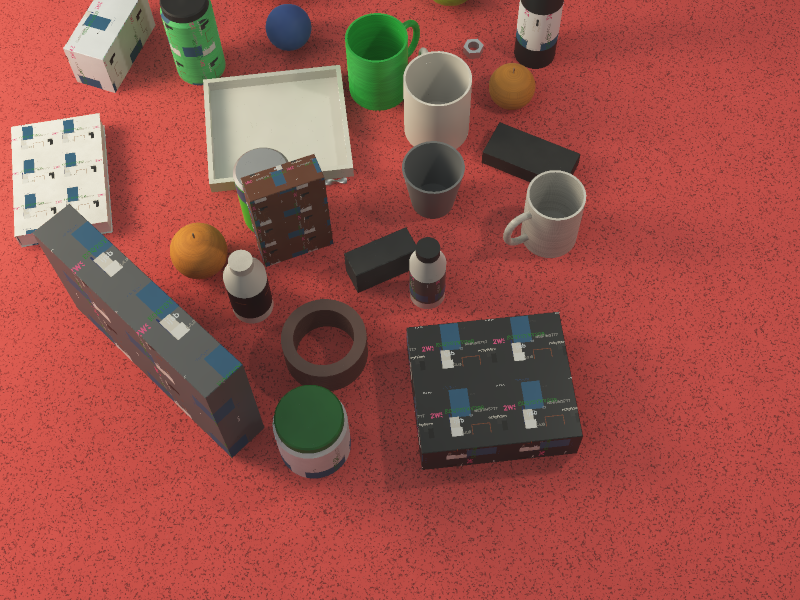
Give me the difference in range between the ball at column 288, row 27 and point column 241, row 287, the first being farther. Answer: 0.23 m
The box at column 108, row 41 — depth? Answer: 1.58 m
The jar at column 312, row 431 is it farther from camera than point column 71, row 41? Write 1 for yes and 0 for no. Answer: 0
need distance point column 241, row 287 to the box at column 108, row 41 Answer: 0.45 m
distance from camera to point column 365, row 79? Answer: 1.56 m
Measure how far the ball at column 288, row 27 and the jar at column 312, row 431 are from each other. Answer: 0.63 m
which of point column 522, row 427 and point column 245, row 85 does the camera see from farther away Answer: Point column 245, row 85
